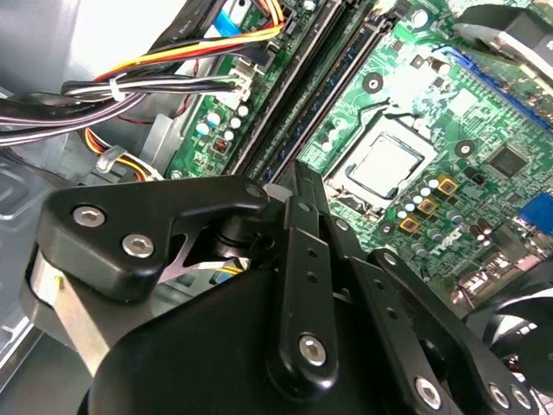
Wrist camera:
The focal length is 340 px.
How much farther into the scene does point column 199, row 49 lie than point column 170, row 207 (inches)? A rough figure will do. 2 inches
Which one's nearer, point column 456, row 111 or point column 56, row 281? Point column 56, row 281
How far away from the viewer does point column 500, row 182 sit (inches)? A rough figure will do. 9 inches
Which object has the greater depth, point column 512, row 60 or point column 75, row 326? Point column 512, row 60
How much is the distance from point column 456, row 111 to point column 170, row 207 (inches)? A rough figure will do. 7 inches
